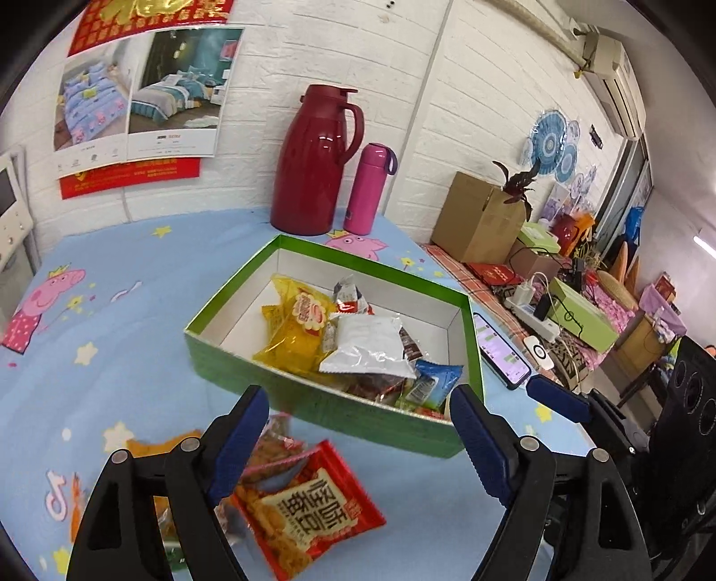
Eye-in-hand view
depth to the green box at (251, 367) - 21 cm
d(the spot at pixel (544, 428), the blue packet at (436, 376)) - 23 cm
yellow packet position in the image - (296, 330)
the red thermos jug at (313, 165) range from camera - 45 cm
